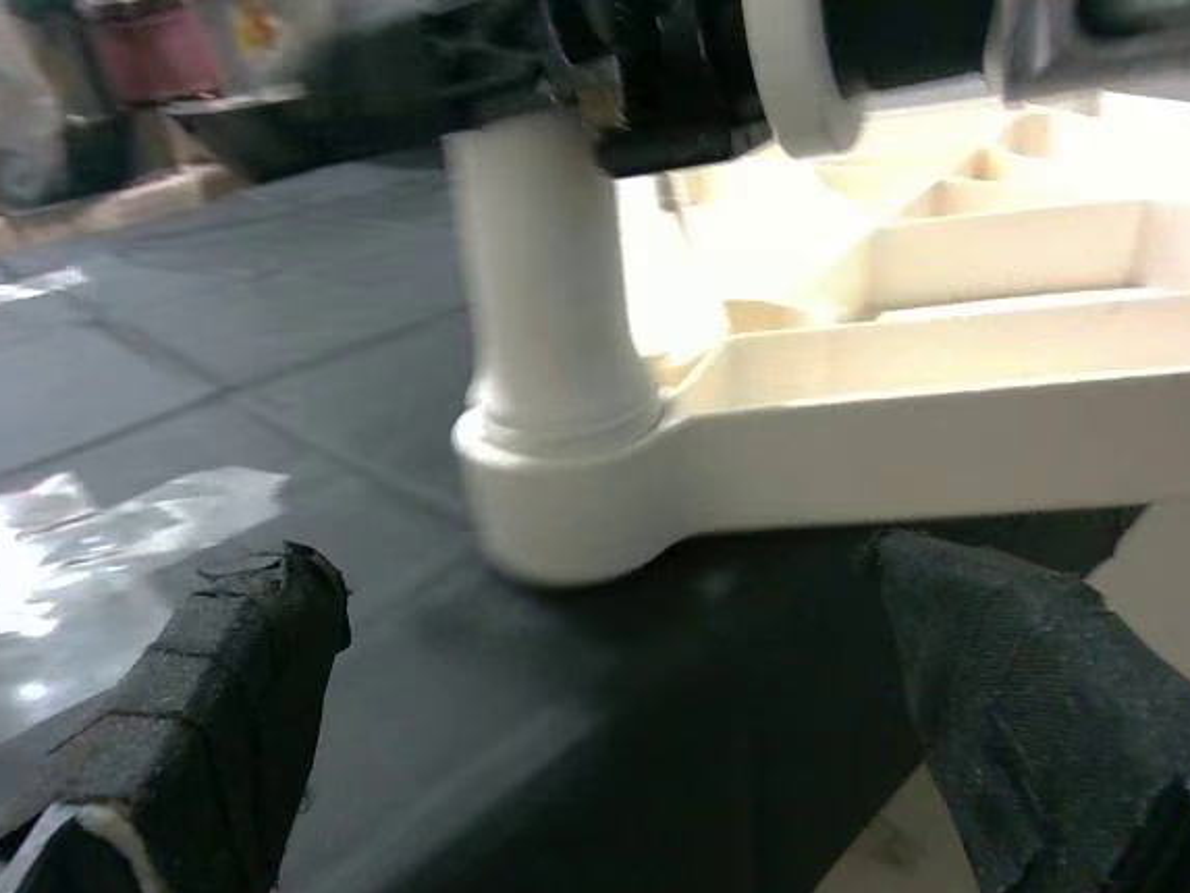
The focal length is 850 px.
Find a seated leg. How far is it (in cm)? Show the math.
Position in the image: (551, 395)
Endpoints: (470, 305), (622, 271)
Span in the image = sqrt((622 - 470)^2 + (305 - 271)^2) = 156 px
Real span ≈ 3.8 cm
Distance from the camera = focal length * real span / span in the image = 850 * 3.8 / 156 = 20.7 cm
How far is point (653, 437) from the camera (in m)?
0.215
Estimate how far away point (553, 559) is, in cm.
22.3
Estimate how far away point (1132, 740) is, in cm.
6.1
